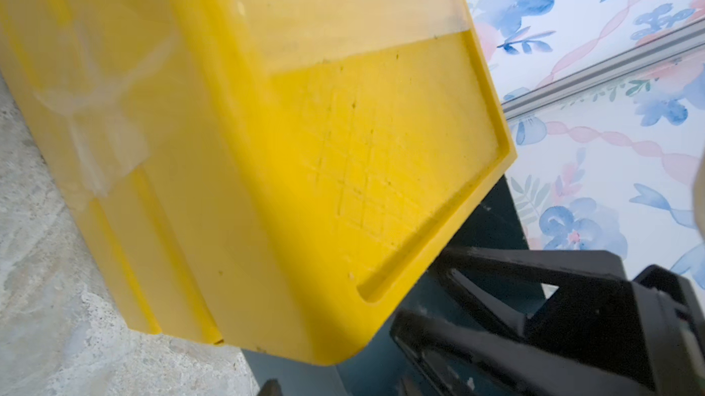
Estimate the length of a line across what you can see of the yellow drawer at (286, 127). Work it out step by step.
Physical size ≈ 28.9 cm
Edge pixels: (29, 127), (505, 127)
Size in pixels = 505 - 29 = 476 px
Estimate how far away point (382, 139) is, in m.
0.111
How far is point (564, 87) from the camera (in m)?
0.684
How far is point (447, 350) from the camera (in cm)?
12.2
